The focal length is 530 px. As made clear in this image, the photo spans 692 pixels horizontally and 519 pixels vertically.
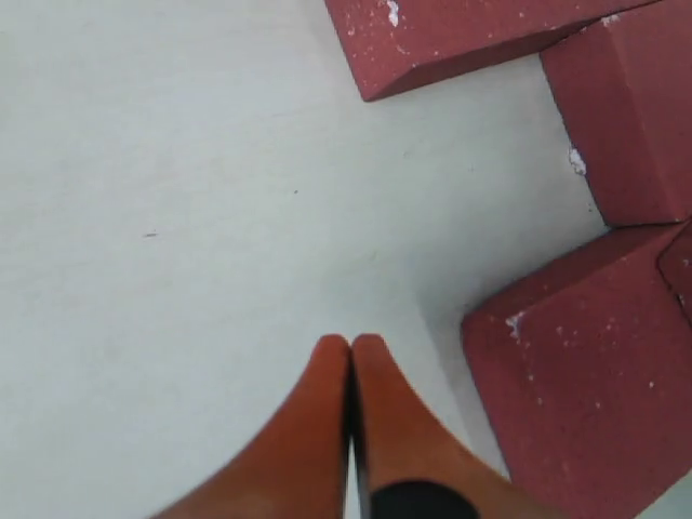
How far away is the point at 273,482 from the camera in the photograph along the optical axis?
6.5 centimetres

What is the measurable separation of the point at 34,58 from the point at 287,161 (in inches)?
4.40

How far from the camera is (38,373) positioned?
209 millimetres

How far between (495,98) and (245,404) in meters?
0.221

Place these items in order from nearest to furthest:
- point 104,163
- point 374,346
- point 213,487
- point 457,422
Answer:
point 213,487, point 374,346, point 104,163, point 457,422

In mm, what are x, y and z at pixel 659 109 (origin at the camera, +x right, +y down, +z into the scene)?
(172, -69, 294)

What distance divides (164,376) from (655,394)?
0.788 ft

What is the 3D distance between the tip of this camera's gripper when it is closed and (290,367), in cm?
13.6

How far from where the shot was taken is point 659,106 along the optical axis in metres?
0.294

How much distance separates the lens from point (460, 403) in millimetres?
286

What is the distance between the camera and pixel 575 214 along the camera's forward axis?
33.6 centimetres

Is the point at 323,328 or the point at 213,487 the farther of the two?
the point at 323,328

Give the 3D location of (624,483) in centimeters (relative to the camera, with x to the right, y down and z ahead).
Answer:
(13.5, 12.0, 26.0)

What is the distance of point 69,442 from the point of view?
8.30 inches

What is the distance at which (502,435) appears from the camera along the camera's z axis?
28.1 cm

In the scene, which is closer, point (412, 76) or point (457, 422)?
point (412, 76)

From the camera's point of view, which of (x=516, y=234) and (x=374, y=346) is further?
(x=516, y=234)

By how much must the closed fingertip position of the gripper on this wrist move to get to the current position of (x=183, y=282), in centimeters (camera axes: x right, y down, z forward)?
(-7.2, -1.1, 11.4)

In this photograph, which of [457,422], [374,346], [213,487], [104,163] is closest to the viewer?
[213,487]

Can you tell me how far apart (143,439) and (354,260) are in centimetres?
12.3

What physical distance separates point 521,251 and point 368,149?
0.371ft

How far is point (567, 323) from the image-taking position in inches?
10.01

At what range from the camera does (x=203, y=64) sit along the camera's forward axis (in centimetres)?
24.6

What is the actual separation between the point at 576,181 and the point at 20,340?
1.023 feet

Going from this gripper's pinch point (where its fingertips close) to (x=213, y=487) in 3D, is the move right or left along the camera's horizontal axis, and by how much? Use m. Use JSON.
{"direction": "left", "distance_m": 0.017}

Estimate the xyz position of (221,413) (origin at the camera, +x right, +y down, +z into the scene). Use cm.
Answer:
(-5.4, 7.8, 23.5)

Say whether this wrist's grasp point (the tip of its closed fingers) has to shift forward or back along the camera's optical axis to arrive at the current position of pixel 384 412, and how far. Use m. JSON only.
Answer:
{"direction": "back", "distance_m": 0.036}
